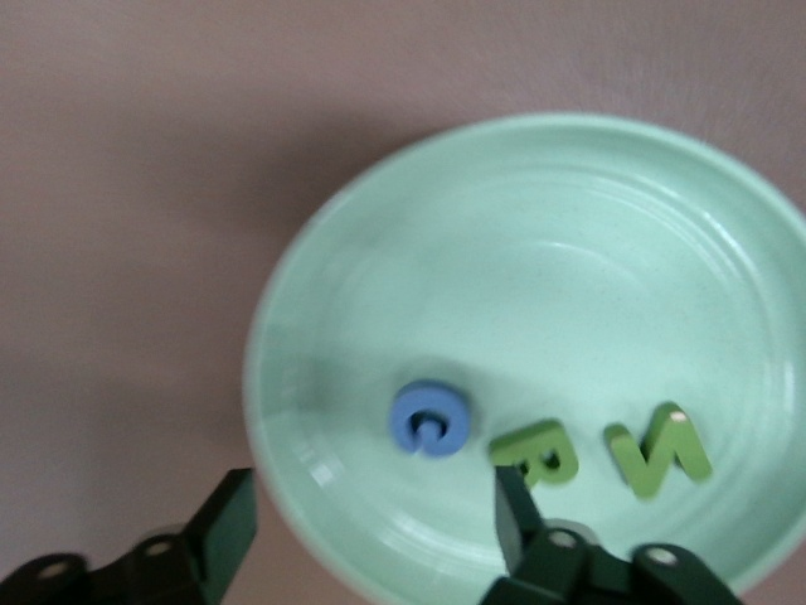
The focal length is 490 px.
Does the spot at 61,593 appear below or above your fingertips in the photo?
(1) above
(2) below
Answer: 2
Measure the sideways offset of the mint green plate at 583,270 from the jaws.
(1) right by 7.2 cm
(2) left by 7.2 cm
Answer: 1
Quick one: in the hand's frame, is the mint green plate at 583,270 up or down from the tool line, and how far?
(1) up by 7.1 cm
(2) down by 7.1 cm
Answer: 1
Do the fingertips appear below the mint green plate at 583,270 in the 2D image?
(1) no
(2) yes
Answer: 2
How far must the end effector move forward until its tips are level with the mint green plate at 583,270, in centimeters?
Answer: 1.0 cm
